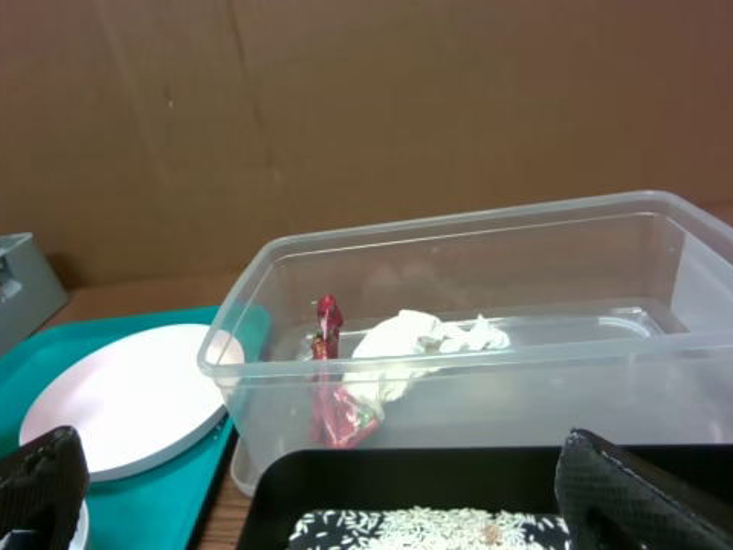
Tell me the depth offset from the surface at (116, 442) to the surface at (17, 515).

-29.4 cm

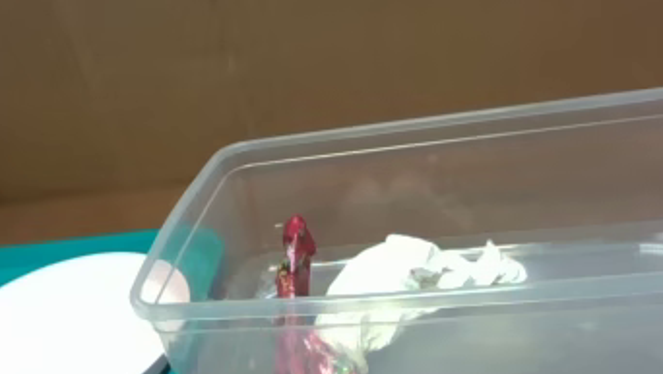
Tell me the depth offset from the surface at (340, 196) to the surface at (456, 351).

-16.7 cm

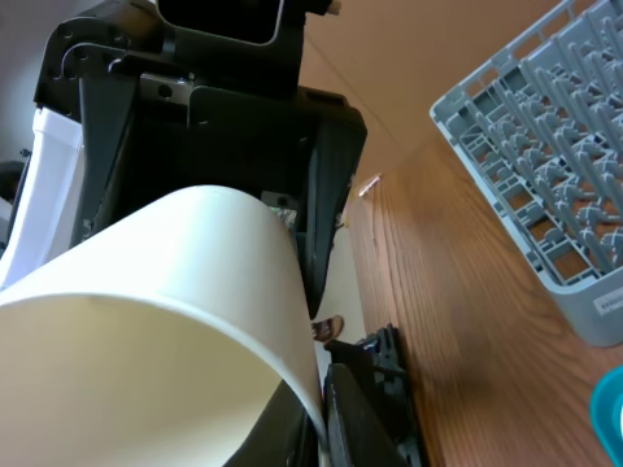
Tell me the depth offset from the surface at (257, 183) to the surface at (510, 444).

25.7 cm

